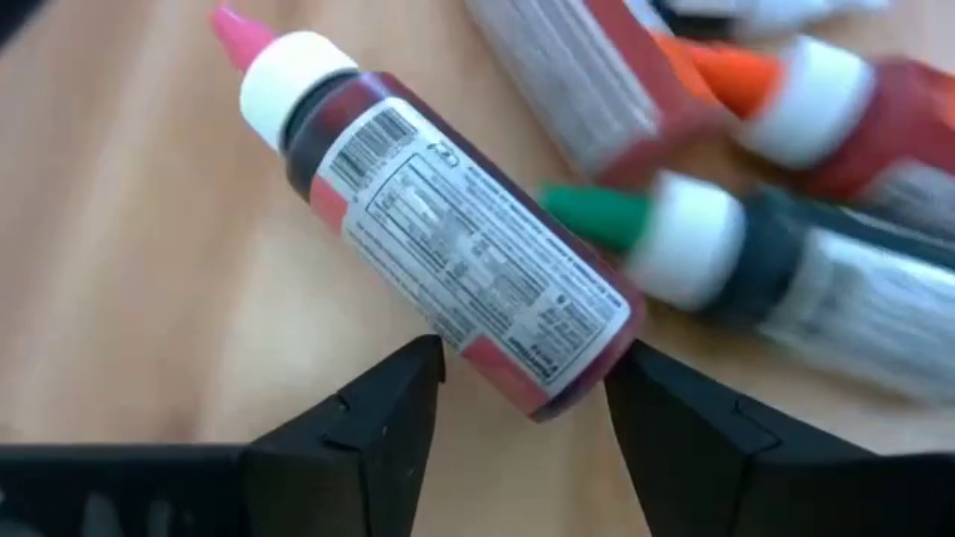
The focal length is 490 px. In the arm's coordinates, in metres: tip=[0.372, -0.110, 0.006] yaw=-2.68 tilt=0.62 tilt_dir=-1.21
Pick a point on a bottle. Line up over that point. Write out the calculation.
Bottle: at (525, 303)
Spot straight below the gripper: (525, 357)
Gap right in the picture ≈ -0.003 m
Gap up in the picture ≈ 0.007 m
Picture right, in the arm's axes = (cos(yaw), sin(yaw)) = (cos(-2.68), sin(-2.68)) = (-0.895, -0.445)
Picture up, in the arm's axes = (-sin(yaw), cos(yaw)) = (0.445, -0.895)
Move = gap right × picture right + gap up × picture up = -0.003 × (-0.895, -0.445) + 0.007 × (0.445, -0.895) = (0.006, -0.005) m
New position = tip + move = (0.372, -0.110) + (0.006, -0.005) = (0.378, -0.115) m
Distance to move = √(0.006² + (-0.005)²) = 0.008 m
Lined up before moving (within 0.02 m)? 0.008 < 0.02, so yes
